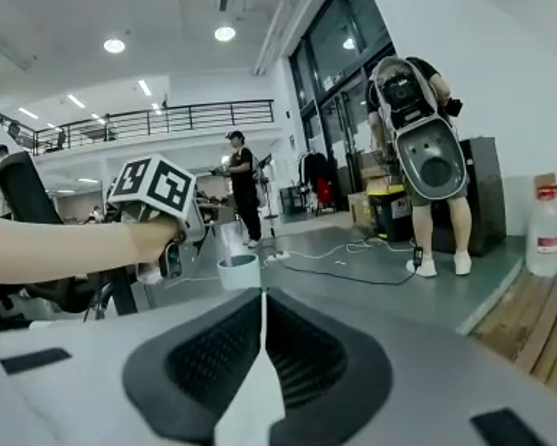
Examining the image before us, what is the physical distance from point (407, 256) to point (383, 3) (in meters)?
3.241

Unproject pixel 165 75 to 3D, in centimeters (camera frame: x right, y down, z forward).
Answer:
(-347.0, -437.4, 511.7)

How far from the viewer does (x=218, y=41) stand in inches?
189.06

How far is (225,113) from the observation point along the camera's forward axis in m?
5.952

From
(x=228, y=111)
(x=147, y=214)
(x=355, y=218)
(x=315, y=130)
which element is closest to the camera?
(x=147, y=214)

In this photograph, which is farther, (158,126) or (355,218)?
(158,126)

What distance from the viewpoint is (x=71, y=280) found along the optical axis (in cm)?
63.2

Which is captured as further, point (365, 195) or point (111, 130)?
point (111, 130)

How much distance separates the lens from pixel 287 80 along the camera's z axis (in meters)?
5.311

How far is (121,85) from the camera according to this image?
4.913 m

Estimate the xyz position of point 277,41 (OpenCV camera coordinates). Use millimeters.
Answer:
(54, -4899, 4632)

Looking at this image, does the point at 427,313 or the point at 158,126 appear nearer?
the point at 427,313

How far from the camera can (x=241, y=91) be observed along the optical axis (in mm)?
6027

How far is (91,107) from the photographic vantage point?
16.887ft

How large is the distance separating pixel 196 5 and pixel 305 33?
9.540 feet

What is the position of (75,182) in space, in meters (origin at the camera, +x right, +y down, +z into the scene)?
(-6.625, -1.012, 5.389)

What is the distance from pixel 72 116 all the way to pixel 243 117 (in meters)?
6.157

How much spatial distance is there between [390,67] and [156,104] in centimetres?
747.6

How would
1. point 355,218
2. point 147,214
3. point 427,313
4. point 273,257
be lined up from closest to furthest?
point 147,214 < point 427,313 < point 273,257 < point 355,218

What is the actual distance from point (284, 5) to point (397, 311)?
5764mm

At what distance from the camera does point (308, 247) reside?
2645 mm

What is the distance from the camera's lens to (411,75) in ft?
3.181

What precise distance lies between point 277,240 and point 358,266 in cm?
161.1
